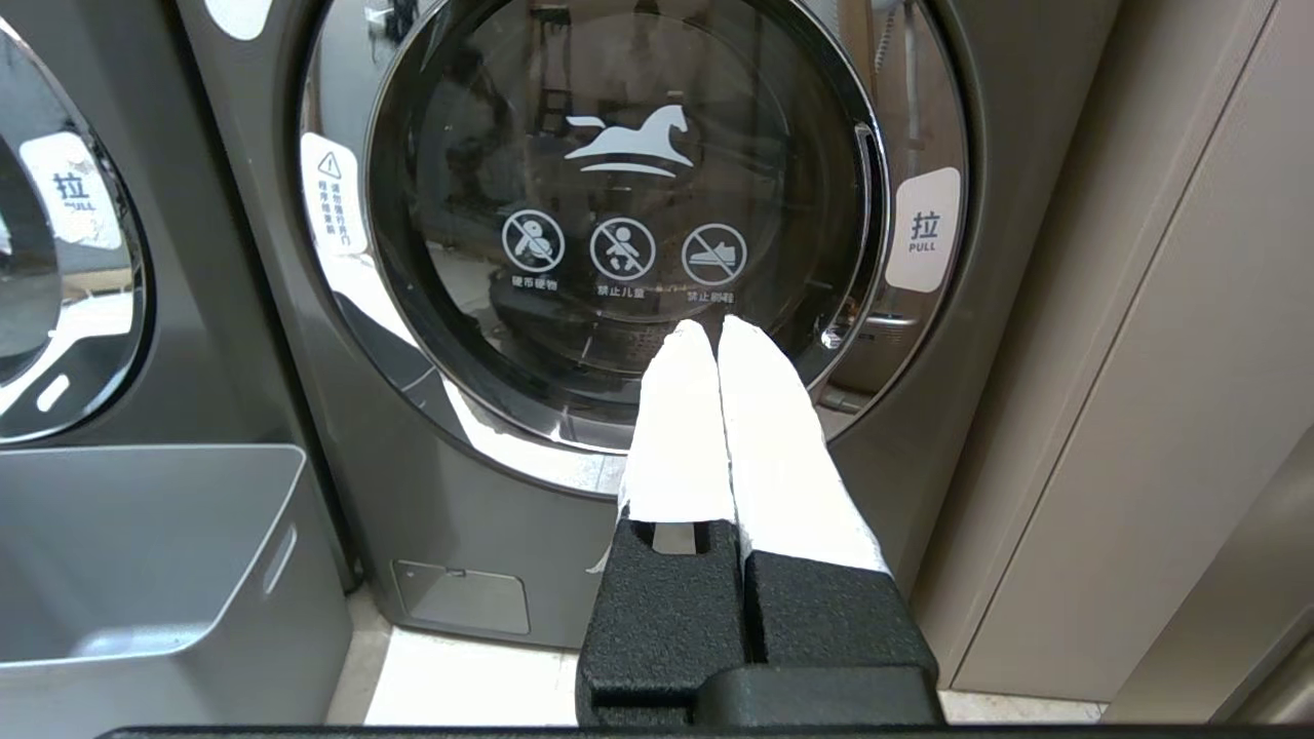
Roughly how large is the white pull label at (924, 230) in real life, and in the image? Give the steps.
Real span ≈ 9.4 cm
Endpoints: (916, 290), (932, 171)
Span in the image = sqrt((932 - 916)^2 + (290 - 171)^2) = 120 px
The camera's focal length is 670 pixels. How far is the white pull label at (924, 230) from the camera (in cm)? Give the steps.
Distance = focal length * real span / span in the image = 670 * 9.4 / 120 = 52.5 cm
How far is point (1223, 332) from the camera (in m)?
0.520
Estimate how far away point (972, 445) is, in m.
0.677
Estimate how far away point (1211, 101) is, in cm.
43.9
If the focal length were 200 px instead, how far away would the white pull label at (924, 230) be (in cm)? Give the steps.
Distance = focal length * real span / span in the image = 200 * 9.4 / 120 = 15.7 cm
